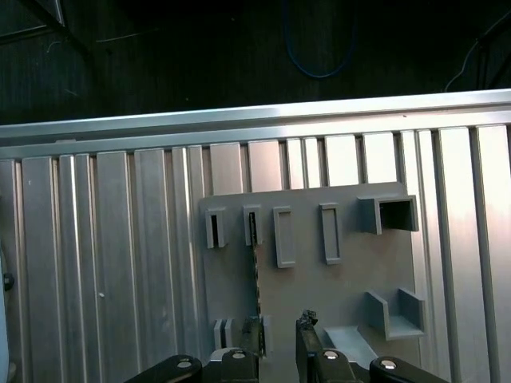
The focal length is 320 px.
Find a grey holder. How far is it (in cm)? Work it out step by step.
Pixel: (402, 325)
Opposite edges: (368, 317), (424, 311)
Span in the image = √((424 − 368)² + (317 − 311)²) = 56 px
Physical span ≈ 5.2 cm
Depth = focal length × physical span ÷ span in the image = 320 × 5.2 ÷ 56 = 29.7 cm
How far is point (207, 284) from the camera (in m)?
0.318
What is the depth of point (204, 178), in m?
0.327
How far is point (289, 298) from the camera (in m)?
0.316
